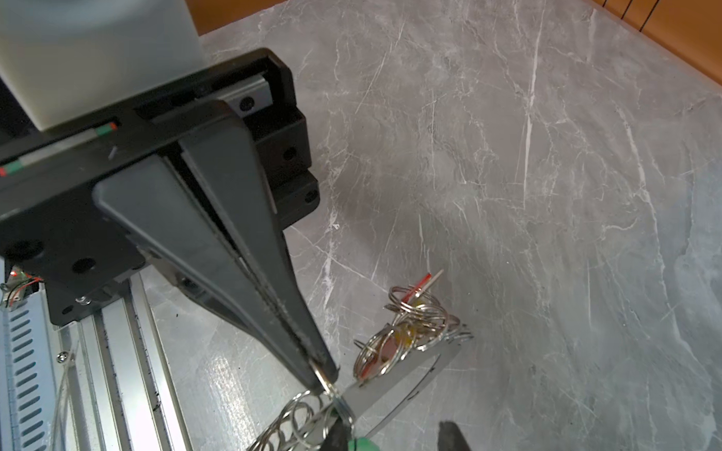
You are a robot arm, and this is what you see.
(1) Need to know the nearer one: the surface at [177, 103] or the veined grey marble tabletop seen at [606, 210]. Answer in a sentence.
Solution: Pretty sure it's the surface at [177, 103].
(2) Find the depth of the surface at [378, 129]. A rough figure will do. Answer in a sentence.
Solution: I'd say 443 mm.
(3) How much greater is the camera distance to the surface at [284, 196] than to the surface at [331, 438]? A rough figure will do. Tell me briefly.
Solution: Just about 77 mm.
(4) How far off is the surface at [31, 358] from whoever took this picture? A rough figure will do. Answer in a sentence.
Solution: It's about 353 mm away.
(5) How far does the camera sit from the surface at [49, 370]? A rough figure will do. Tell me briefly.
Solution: About 345 mm from the camera.
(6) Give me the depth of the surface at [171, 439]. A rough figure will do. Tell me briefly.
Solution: Around 308 mm.
